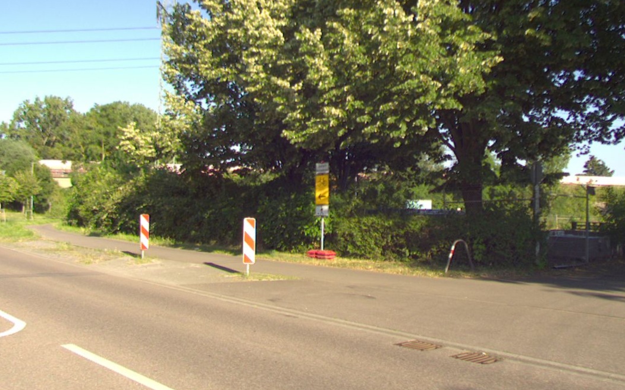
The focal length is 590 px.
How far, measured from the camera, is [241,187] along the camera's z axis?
24216mm

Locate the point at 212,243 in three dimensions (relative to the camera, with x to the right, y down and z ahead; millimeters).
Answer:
(-3966, 1870, 23582)

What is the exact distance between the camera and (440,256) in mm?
15852

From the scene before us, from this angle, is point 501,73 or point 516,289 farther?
point 501,73

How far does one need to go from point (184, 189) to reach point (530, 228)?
1672cm

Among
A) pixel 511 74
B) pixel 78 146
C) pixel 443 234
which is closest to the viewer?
pixel 511 74

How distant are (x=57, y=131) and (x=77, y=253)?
59.3 metres

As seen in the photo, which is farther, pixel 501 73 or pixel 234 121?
pixel 234 121

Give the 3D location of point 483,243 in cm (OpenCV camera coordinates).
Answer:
(435, 121, 1499)

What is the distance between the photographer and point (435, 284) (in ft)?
39.8

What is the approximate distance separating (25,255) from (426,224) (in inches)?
509

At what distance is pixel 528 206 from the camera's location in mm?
14956

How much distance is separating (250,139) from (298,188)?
248 cm

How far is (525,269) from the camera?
14330mm

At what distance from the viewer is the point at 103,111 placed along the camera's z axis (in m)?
70.6

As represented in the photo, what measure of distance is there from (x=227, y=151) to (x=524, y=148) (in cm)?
1272

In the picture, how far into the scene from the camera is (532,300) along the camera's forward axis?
32.8 feet

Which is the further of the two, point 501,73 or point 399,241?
point 399,241

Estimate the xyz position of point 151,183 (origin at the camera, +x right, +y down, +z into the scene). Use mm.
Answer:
(-7312, -489, 27179)

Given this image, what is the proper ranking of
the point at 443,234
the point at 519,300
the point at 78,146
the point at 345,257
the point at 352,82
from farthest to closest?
1. the point at 78,146
2. the point at 345,257
3. the point at 443,234
4. the point at 352,82
5. the point at 519,300

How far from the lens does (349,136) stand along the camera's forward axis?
1344 centimetres

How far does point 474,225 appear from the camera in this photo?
14.9 metres

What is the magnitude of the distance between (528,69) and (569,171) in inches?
137
